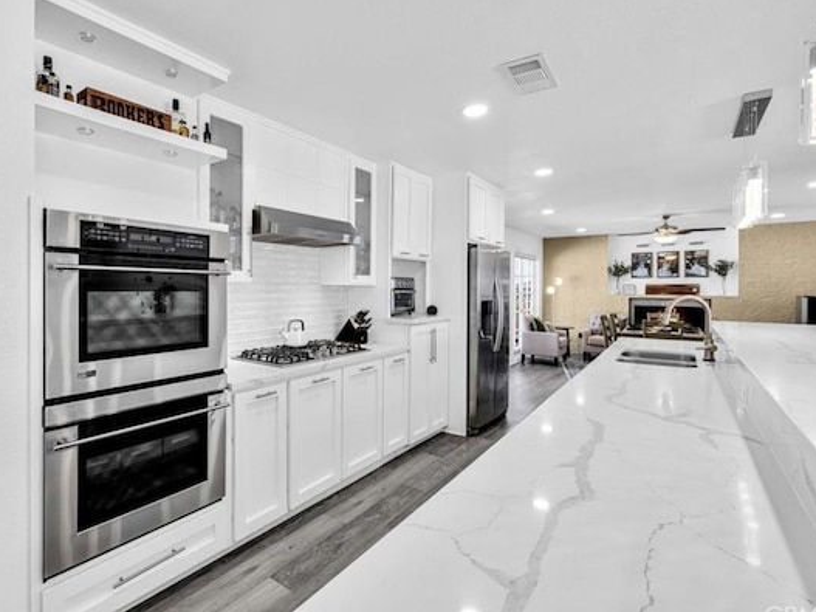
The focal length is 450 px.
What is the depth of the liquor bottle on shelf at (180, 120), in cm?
226.6
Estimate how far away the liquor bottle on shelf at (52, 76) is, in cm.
175.8
